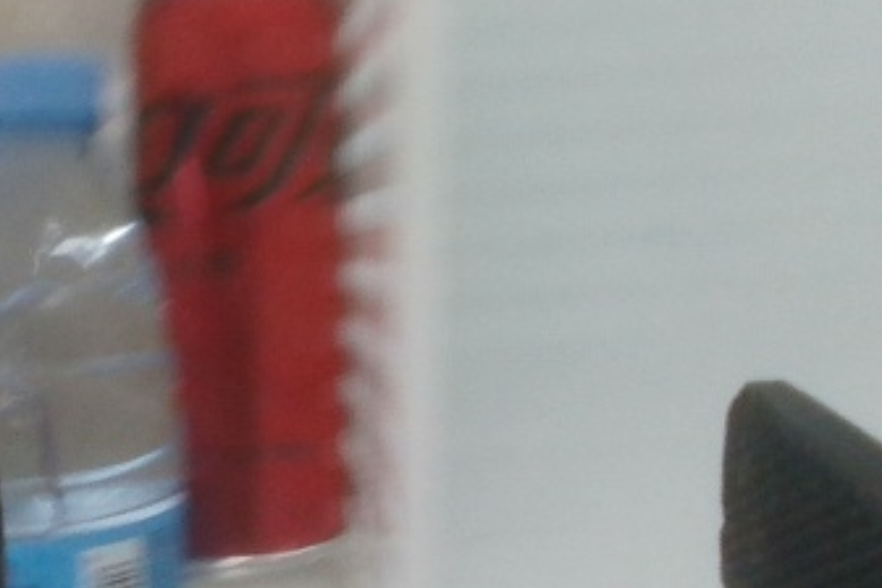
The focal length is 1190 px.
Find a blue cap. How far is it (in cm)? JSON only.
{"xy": [30, 93], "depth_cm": 25.0}
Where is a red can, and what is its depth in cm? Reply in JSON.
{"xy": [234, 40], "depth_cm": 30.2}
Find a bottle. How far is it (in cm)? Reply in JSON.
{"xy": [35, 347], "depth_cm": 23.7}
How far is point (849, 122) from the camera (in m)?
0.37
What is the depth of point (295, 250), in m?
0.30
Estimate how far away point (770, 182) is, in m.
0.36
